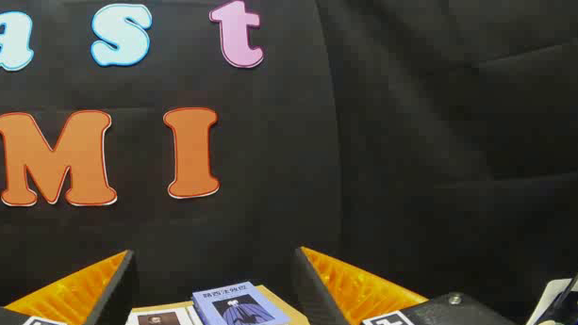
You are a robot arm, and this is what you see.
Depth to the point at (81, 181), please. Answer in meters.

approximately 0.743 meters

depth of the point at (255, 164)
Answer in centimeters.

approximately 103.7 centimeters

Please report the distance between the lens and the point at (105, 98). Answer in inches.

approximately 30.8 inches

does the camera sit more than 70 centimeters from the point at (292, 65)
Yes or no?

yes

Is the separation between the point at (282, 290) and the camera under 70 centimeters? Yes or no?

no

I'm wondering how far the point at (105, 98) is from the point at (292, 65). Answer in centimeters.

approximately 70.6 centimeters

